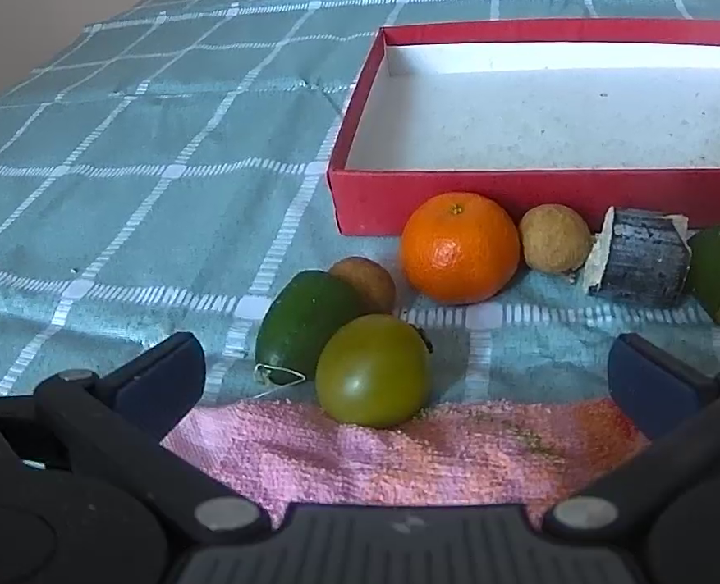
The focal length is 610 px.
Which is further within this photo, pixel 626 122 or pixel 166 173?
pixel 166 173

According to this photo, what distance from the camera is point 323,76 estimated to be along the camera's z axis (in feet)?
1.35

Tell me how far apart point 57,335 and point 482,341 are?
0.17 metres

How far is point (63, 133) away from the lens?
40.5cm

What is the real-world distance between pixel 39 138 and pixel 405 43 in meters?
0.28

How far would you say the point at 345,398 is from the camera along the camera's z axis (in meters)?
0.17

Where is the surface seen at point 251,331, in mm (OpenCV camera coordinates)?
(-41, 16, 233)

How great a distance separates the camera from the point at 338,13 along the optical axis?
533mm

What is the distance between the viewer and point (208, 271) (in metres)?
0.27

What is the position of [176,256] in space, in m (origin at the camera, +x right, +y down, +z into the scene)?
(-0.085, -0.015, 0.275)

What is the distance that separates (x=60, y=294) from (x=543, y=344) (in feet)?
0.69

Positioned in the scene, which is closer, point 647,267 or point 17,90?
point 647,267

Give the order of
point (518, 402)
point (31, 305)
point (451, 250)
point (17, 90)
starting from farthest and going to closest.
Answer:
point (17, 90) > point (31, 305) > point (451, 250) > point (518, 402)

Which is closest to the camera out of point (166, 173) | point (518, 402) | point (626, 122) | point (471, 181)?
point (518, 402)

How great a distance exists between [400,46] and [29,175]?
26.5 centimetres

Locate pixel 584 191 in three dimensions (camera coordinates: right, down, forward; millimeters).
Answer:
(90, -39, 231)

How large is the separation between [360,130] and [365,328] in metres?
0.16

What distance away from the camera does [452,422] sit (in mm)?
173

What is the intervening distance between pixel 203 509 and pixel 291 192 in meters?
0.25

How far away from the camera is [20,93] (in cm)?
49.1

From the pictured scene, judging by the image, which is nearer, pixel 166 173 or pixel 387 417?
pixel 387 417

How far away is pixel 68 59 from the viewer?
1.819 feet

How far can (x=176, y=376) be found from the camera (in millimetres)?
126
